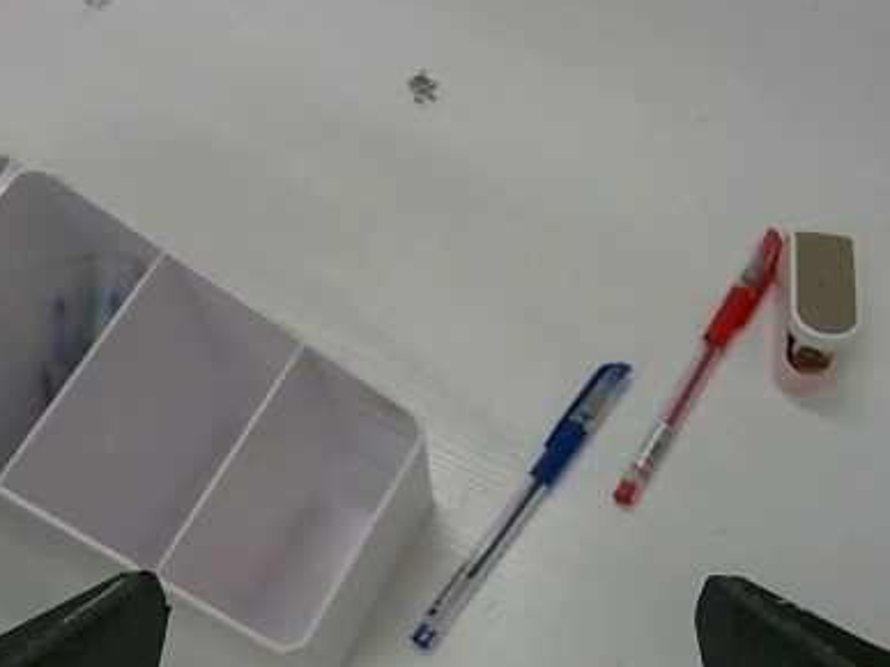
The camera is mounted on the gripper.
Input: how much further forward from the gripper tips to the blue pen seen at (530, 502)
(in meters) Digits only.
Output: 0.153
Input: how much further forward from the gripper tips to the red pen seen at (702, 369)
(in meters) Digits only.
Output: 0.206
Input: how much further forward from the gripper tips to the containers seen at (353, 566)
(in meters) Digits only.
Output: 0.090
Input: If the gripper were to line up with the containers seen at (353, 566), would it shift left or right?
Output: left
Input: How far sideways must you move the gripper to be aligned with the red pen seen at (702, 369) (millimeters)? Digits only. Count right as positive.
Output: 118
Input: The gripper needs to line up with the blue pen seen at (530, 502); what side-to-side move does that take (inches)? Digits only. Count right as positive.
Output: 1.7
